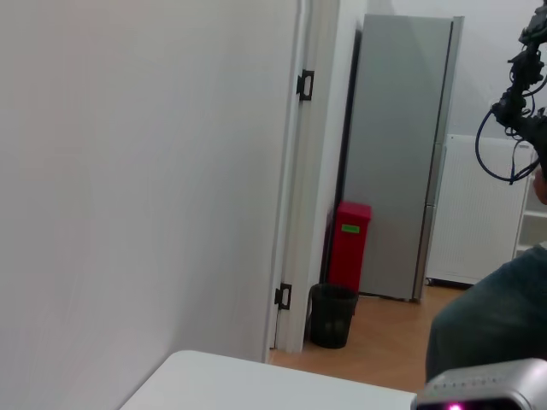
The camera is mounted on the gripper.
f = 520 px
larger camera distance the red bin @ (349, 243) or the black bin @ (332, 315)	red bin
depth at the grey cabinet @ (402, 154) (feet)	10.5
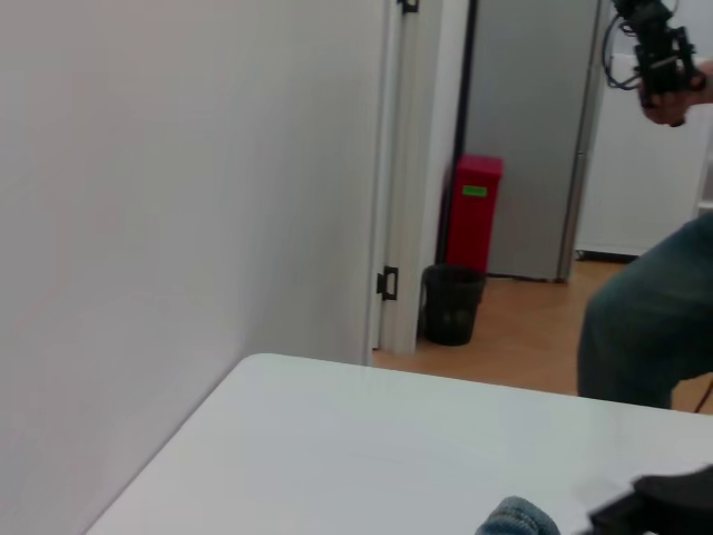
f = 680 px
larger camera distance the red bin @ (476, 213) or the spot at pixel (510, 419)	red bin @ (476, 213)
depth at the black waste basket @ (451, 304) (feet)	8.3
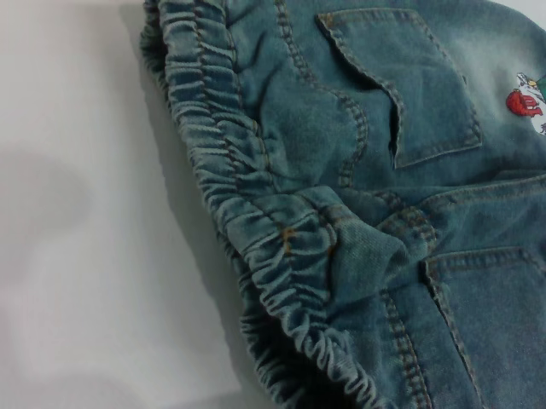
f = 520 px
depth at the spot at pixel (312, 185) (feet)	0.9
